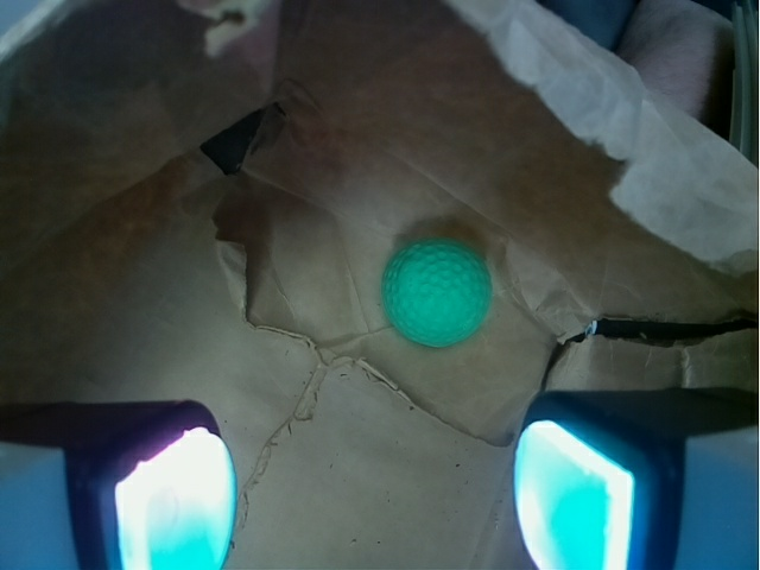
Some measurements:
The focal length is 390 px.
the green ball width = 3.8 cm.
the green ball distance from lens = 13.0 cm.
